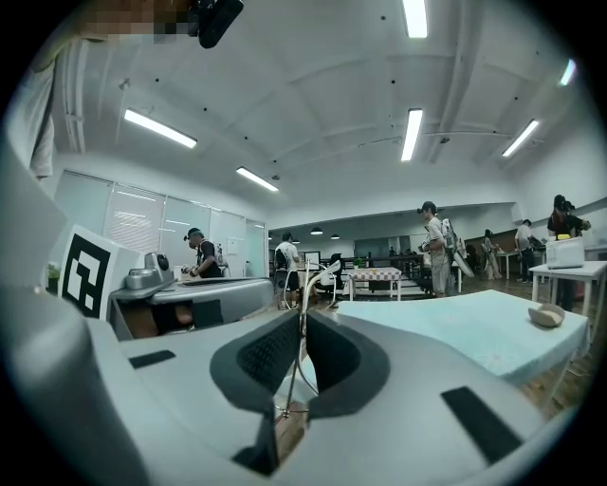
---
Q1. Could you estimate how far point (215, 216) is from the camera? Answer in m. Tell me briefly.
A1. 2.97 m from the camera.

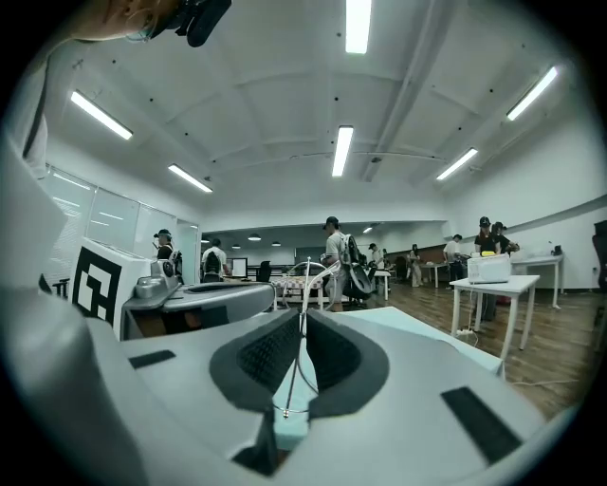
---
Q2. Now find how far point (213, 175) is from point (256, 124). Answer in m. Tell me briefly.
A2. Around 1.99 m.

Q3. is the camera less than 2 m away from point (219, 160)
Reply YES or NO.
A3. NO

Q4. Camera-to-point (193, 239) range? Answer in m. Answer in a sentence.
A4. I'd say 3.62 m.

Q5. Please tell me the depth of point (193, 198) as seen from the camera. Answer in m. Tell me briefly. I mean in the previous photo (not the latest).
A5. 2.56 m from the camera.

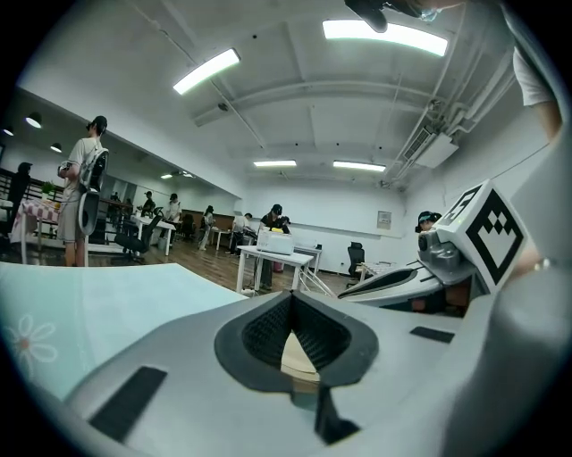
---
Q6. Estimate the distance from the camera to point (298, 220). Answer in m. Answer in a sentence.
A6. It's about 4.21 m away.

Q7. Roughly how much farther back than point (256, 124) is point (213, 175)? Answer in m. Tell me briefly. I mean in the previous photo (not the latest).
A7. Just about 1.17 m.

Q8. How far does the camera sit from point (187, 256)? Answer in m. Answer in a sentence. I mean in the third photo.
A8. That's 2.80 m.

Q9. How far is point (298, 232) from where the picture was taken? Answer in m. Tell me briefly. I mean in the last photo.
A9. Looks like 4.21 m.

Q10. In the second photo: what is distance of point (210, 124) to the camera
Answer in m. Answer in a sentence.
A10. Its depth is about 1.92 m.

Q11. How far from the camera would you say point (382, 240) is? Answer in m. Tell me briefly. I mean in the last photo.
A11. Maybe 3.50 m.

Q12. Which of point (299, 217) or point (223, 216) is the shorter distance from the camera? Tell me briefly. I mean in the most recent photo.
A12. Point (299, 217).

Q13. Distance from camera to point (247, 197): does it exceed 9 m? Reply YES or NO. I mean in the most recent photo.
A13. NO

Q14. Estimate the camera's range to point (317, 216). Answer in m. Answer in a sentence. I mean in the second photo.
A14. The depth is 3.62 m.

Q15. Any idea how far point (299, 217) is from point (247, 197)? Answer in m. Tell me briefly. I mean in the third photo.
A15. Around 2.10 m, point to point.

